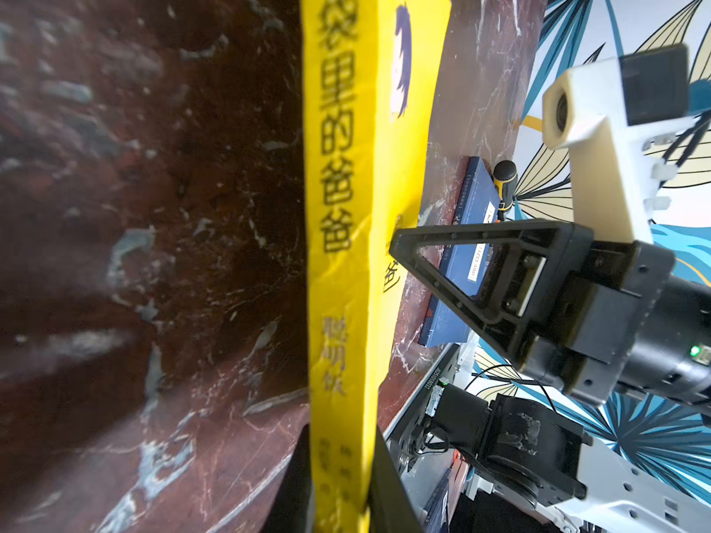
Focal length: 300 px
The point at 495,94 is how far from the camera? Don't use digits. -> Thirty-three centimetres.
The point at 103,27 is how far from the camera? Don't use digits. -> Six centimetres.
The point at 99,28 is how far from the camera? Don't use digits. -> Six centimetres.
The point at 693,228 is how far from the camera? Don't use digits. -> Forty-five centimetres.
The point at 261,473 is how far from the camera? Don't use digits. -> Fifteen centimetres.
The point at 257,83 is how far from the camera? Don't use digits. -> Ten centimetres.
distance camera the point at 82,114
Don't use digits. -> Six centimetres.
